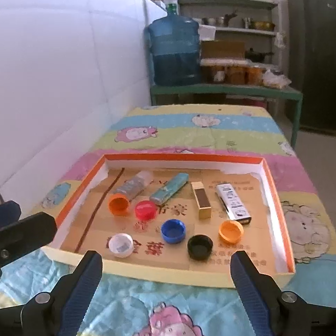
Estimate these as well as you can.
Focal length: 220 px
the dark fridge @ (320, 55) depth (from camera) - 124.4 cm.
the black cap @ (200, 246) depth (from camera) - 24.7 cm.
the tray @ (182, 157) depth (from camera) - 37.7 cm.
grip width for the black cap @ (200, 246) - 2.9 cm.
